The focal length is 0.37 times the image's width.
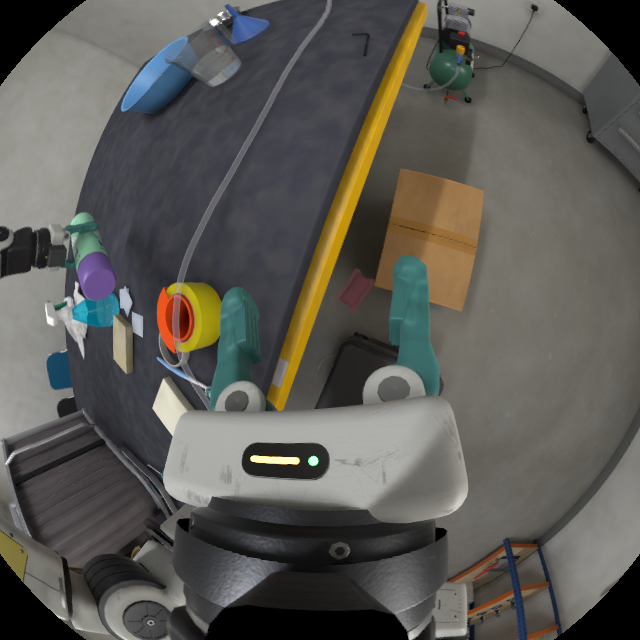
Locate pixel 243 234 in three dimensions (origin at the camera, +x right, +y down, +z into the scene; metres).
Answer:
(-0.114, -0.128, 0.329)

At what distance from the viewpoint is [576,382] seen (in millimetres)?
700

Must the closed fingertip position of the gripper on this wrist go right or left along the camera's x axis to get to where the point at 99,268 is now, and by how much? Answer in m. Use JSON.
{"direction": "left", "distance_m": 0.323}

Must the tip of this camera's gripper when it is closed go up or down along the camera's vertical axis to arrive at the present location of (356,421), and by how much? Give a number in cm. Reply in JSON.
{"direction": "down", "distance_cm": 3.8}

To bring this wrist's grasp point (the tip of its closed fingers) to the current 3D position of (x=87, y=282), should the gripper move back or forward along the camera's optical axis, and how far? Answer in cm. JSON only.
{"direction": "forward", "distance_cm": 10.6}

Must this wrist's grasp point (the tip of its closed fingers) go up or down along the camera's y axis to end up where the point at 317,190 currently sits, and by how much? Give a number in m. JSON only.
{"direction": "up", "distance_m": 0.156}

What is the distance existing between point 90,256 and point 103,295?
6.7 cm

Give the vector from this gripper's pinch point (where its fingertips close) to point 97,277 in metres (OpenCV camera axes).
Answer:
(-0.330, -0.046, 0.119)

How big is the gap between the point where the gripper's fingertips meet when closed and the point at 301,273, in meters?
0.205

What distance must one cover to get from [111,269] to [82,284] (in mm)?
54

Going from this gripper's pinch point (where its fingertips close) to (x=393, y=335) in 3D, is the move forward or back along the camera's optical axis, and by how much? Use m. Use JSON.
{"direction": "back", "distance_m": 0.032}

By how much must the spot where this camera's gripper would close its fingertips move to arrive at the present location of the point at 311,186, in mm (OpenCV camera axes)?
(-12, -163, 167)

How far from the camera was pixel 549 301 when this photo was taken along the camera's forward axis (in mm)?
742

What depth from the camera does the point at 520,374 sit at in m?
0.825

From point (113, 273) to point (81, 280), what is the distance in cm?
5.6

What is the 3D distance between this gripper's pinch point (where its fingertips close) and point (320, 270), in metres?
0.221

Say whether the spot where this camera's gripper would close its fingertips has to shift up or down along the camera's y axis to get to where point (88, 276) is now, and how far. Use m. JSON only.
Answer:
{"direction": "up", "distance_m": 0.046}

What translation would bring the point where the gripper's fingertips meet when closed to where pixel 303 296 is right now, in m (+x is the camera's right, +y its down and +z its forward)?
(-0.025, -0.017, 0.227)

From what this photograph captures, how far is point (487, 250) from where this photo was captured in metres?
0.827

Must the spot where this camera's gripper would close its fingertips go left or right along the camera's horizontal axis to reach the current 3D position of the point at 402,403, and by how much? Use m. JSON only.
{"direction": "right", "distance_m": 0.017}
